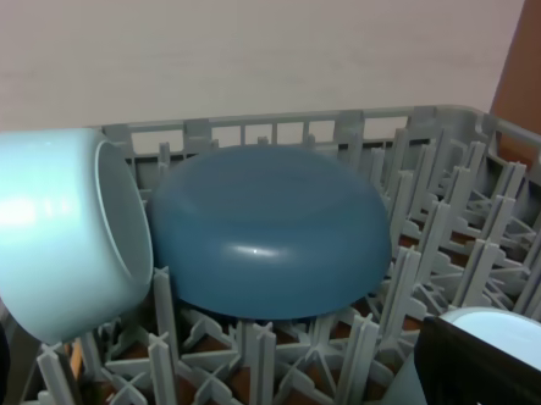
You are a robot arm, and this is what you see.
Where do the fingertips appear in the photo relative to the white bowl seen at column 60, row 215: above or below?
below

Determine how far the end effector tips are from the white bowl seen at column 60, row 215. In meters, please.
approx. 0.100m

